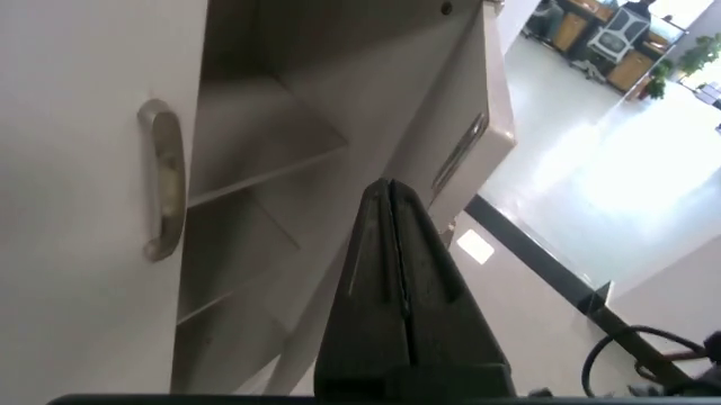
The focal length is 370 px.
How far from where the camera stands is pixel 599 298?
150.2 cm

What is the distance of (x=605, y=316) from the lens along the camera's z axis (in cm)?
142.4
